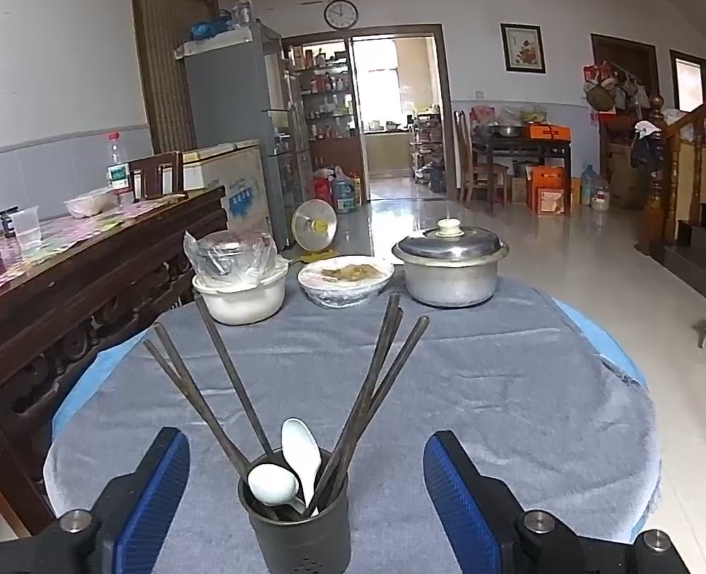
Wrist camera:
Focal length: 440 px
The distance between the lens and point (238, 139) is 3.05 m.
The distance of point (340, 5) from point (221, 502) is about 5.03 m.
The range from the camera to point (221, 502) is 0.39 m.
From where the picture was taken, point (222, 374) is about 0.62 m away.
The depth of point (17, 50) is 1.30 m.
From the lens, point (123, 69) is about 2.17 m away.
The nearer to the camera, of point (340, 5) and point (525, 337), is point (525, 337).
